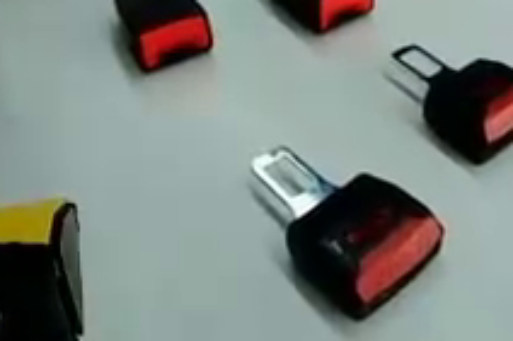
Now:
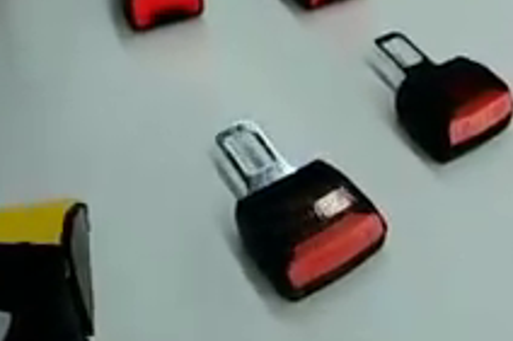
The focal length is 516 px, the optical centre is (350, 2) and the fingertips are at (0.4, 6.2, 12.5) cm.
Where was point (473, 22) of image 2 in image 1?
[474, 28]
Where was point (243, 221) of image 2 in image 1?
[295, 244]
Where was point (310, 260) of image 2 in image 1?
[376, 272]
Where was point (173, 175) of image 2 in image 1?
[210, 208]
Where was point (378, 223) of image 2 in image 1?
[435, 227]
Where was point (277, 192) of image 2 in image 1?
[328, 210]
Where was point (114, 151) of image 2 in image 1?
[144, 190]
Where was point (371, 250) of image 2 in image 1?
[431, 255]
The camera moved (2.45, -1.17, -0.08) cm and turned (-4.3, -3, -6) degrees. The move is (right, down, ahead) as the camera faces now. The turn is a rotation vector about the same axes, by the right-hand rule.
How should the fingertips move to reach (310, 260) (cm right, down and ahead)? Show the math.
Match in image 1: (376, 272)
Lens distortion: large, but it mostly cancels out here
With the camera's turn undone = (376, 272) rotated by (4.3, 3, 6) degrees = (376, 228)
Shift in x = 376 - 310 = 66 px
Pixels from centre = 376 - 350 = 26 px
Depth = (focal length · move right - pixels from centre · move ahead) / shift = (516 · 2.45 - 26 · (-0.08)) / 66 = (1264.2 - (-2.08)) / 66 = 1266.28 / 66 = 19.2 cm
Right of the camera ≈ -1.6 cm
Down from the camera ≈ 10.6 cm
From the fingertips = (right, down, depth) - fingertips = (-1.6, 10.6, 19.2) - (0.4, 6.2, 12.5) = (-2.0, 4.4, 6.7) cm
Between the fingers? no
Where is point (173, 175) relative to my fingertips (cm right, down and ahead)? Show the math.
Match in image 1: (210, 208)
Lens distortion: large, but it mostly cancels out here
With the camera's turn undone = (210, 208) rotated by (4.3, 3, 6) degrees = (224, 148)
Shift in x = 224 - 173 = 51 px
Pixels from centre = 224 - 350 = -126 px
Depth = (focal length · move right - pixels from centre · move ahead) / shift = (516 · 2.45 - (-126) · (-0.08)) / 51 = (1264.2 - 10.08) / 51 = 1254.12 / 51 = 24.6 cm
Right of the camera ≈ -9.2 cm
Down from the camera ≈ 9.0 cm
From the fingertips = (right, down, depth) - fingertips = (-9.2, 9.0, 24.6) - (0.4, 6.2, 12.5) = (-9.6, 2.8, 12.1) cm
Between the fingers? no
